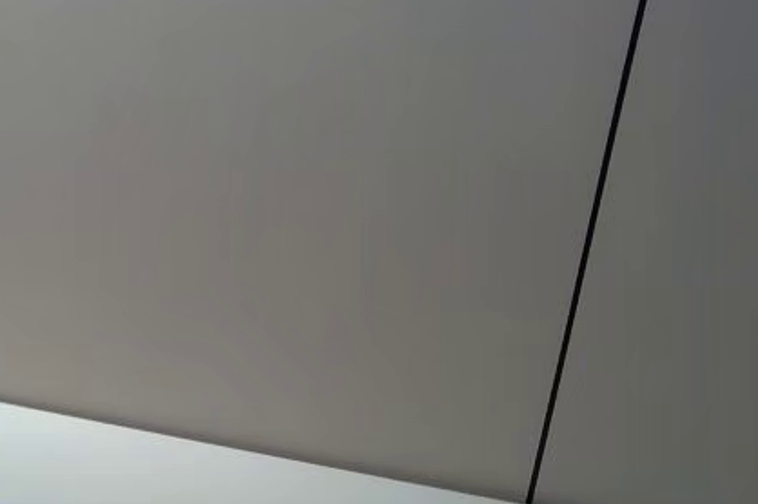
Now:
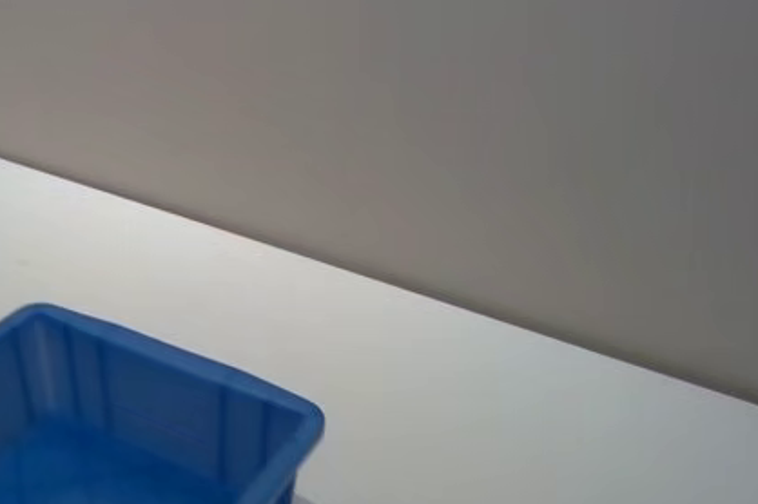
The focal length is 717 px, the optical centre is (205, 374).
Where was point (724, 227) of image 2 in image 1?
[460, 368]
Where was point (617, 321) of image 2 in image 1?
[404, 452]
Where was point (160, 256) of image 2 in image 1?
[8, 444]
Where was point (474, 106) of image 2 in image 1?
[262, 293]
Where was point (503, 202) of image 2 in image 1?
[298, 365]
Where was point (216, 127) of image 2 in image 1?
[50, 326]
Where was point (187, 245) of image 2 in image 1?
[33, 432]
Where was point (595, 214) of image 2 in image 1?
[369, 368]
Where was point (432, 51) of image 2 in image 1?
[223, 254]
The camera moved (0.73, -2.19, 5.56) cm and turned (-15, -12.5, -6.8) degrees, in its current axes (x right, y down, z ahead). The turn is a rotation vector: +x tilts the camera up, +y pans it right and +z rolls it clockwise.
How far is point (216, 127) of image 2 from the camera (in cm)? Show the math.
Match in image 1: (50, 326)
Lens distortion: small
With the camera's turn undone = (50, 326) rotated by (15, 12.5, 6.8) degrees = (224, 123)
Shift in x = 224 - 216 = 8 px, too small to triangulate
Depth by eye ≈ 57.8 cm
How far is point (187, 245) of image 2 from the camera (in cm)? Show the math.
Match in image 1: (33, 432)
Lens distortion: small
With the camera's turn undone = (33, 432) rotated by (15, 12.5, 6.8) degrees = (197, 232)
Shift in y = 232 - 245 = -13 px
Pixels from centre = 232 - 374 = -142 px
Depth = (focal length · move down - pixels from centre · move ahead) / shift = (717 · (-2.19) - (-142) · 5.56) / (-13) = (-1570.23 - (-789.52)) / (-13) = -780.71 / (-13) = 60.1 cm
